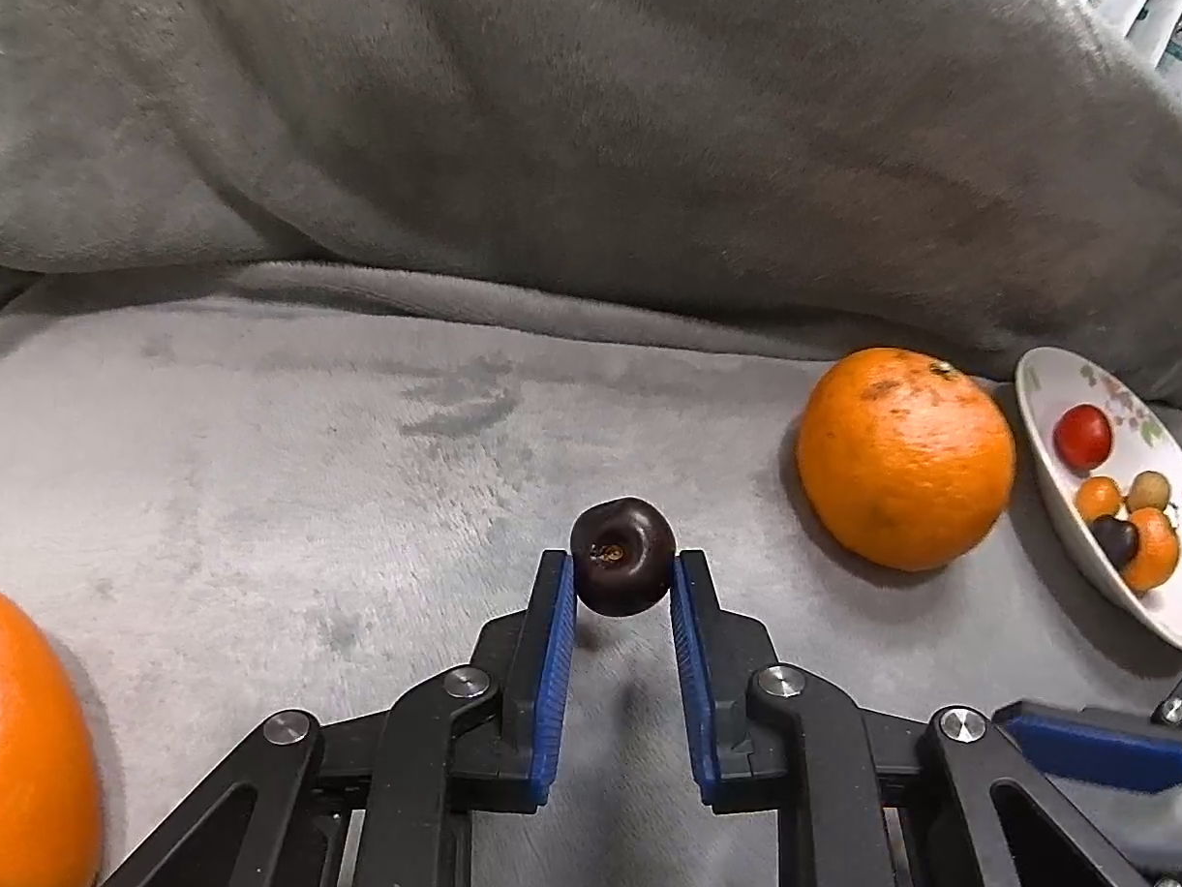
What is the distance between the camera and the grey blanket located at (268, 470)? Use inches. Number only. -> 5.6
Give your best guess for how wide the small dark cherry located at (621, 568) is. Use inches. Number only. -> 0.8
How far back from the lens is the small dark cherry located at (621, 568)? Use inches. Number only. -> 4.5
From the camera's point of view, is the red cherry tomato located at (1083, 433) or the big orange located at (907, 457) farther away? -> red cherry tomato
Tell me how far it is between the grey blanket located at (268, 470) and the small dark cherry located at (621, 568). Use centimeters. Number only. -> 10.3
